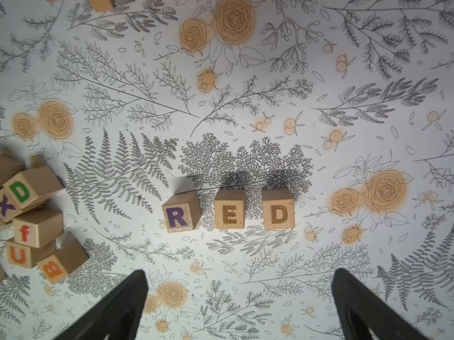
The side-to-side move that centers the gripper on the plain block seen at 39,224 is 220 millimetres left.
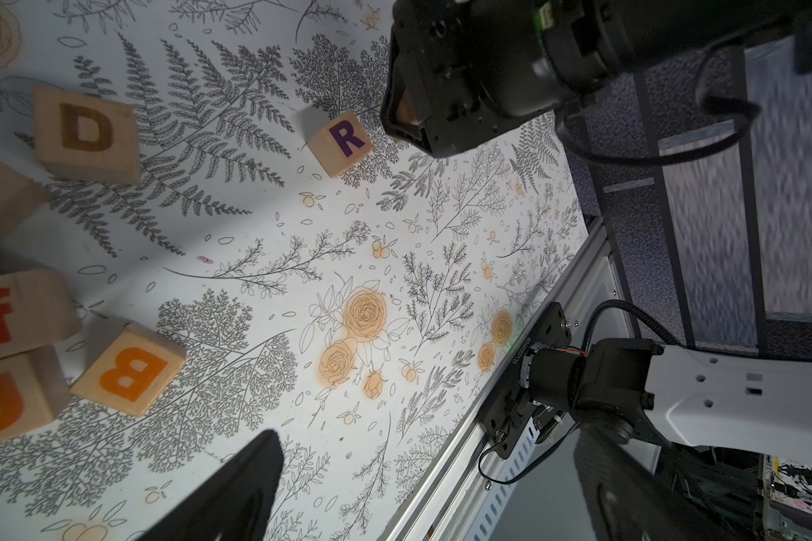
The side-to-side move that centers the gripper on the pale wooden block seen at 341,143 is 57 millimetres left.
